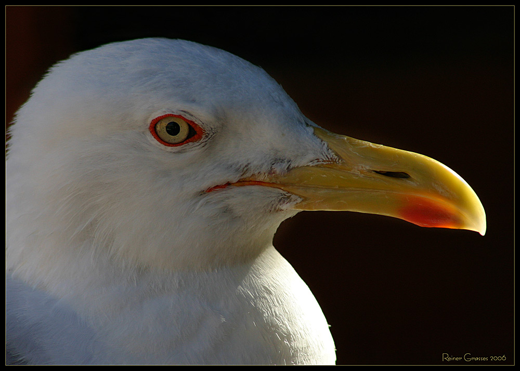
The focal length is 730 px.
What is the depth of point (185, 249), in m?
0.203
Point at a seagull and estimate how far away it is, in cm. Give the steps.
Pixel: (184, 209)
Opposite edges: (9, 227), (464, 183)
Span in the image = sqrt((464 - 9)^2 + (227 - 183)^2) = 457 px
True span: about 12.6 cm
Depth = focal length * true span / span in the image = 730 * 12.6 / 457 = 20.1 cm
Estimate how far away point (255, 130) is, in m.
0.198
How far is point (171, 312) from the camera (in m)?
0.203
